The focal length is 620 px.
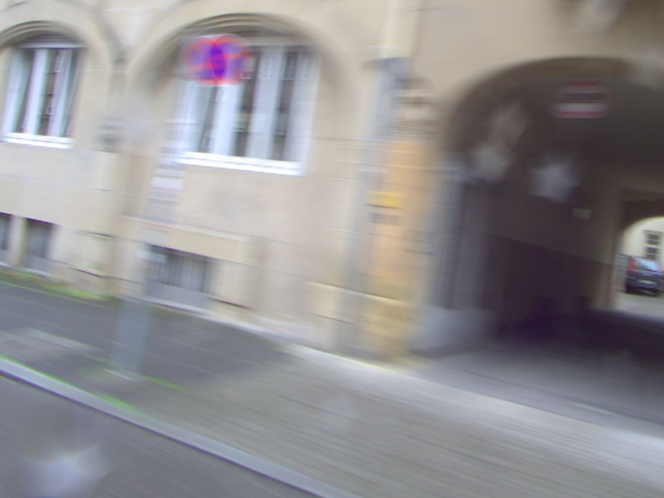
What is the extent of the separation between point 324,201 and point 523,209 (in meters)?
4.43

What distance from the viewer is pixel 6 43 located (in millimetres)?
11555

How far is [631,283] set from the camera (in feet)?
77.6

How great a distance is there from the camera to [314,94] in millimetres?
7671

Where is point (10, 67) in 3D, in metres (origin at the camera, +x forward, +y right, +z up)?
(11.66, -5.40, 3.00)

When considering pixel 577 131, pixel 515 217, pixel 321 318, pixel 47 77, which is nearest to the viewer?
pixel 321 318

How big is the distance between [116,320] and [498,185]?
4.98 meters

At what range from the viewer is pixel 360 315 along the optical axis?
6.66 m

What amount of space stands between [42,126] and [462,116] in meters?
9.13

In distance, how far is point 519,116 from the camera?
9614mm

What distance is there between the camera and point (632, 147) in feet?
36.6

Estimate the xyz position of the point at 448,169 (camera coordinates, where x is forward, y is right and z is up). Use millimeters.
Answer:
(6793, 1304, 859)

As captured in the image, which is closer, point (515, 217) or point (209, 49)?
point (209, 49)

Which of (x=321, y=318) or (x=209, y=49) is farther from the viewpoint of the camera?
(x=321, y=318)

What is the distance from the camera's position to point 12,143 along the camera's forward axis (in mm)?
11561

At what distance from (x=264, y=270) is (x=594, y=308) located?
1076 centimetres

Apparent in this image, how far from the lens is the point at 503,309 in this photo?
403 inches

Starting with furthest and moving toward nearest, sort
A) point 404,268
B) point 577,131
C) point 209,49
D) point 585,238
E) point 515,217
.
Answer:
point 585,238, point 577,131, point 515,217, point 404,268, point 209,49

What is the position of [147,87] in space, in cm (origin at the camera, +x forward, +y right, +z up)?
(945, -259, 223)

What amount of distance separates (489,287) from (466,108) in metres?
2.58

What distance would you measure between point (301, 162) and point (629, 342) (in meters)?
6.53

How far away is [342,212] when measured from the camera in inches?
273
